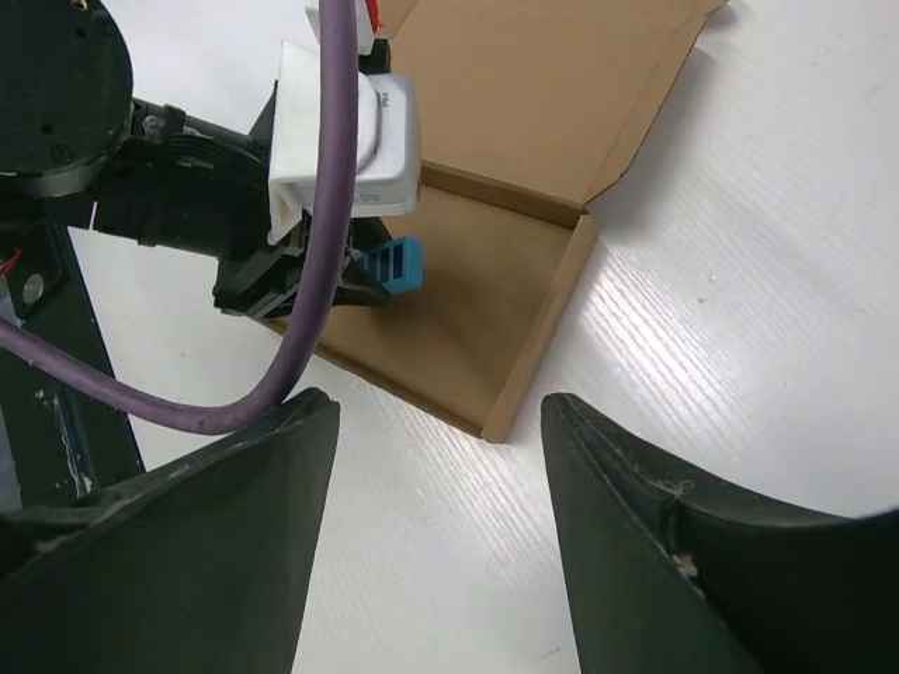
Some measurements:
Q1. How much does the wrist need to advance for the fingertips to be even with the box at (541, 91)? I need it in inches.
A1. 9 in

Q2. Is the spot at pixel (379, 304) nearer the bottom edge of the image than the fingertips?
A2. no

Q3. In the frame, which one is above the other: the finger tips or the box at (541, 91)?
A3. the box at (541, 91)

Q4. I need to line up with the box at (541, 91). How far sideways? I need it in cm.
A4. right: 6 cm

